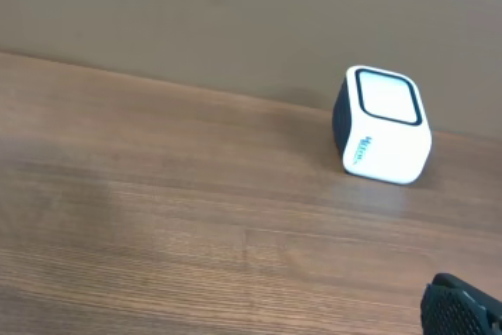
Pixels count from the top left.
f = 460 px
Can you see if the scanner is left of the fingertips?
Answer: no
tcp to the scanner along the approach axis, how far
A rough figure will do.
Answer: 37 cm
